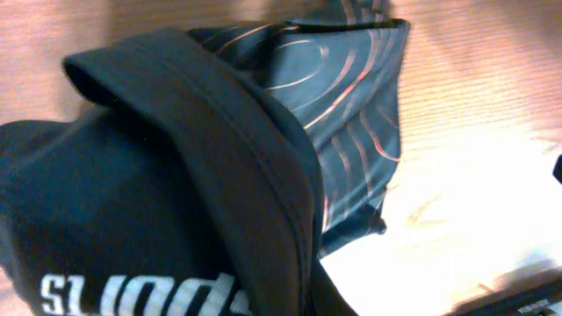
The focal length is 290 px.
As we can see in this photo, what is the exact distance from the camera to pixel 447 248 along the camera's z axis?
320 mm

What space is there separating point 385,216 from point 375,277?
0.247ft

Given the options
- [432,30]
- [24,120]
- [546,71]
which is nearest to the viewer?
[24,120]

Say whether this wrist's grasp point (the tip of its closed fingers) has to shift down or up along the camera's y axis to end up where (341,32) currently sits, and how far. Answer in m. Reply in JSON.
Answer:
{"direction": "up", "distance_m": 0.112}

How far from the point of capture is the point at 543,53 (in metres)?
0.27

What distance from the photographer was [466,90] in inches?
10.24

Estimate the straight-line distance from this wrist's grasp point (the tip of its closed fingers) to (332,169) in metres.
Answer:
0.12

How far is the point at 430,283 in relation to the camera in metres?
0.33

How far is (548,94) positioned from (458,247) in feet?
0.60

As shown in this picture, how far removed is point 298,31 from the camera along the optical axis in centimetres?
17.8

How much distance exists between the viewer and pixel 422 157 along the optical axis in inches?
10.68

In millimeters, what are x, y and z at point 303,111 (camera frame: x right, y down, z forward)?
(14, -32, 192)

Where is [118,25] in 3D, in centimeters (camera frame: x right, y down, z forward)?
(-10.5, -8.6, 18.1)

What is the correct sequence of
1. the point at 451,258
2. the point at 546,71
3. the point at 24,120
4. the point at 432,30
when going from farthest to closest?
the point at 451,258, the point at 546,71, the point at 432,30, the point at 24,120

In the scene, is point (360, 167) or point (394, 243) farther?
point (394, 243)

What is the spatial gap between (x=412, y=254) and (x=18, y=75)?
36.8 centimetres

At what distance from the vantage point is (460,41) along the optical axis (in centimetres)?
24.3

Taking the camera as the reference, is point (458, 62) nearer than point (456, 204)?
Yes

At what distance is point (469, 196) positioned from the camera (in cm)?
30.3

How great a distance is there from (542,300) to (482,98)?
0.986 feet

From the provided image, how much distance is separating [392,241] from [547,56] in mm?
232

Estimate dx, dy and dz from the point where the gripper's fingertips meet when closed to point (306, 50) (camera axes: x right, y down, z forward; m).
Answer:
(0.015, -0.101, 0.082)

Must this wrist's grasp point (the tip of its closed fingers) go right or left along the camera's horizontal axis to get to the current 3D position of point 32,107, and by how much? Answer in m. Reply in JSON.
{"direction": "left", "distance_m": 0.162}

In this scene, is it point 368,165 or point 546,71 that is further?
point 546,71

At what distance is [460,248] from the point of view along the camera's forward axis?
0.33 m

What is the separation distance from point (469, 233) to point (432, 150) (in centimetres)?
12.4

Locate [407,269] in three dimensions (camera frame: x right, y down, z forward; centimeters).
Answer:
(13.7, 12.2, 31.4)
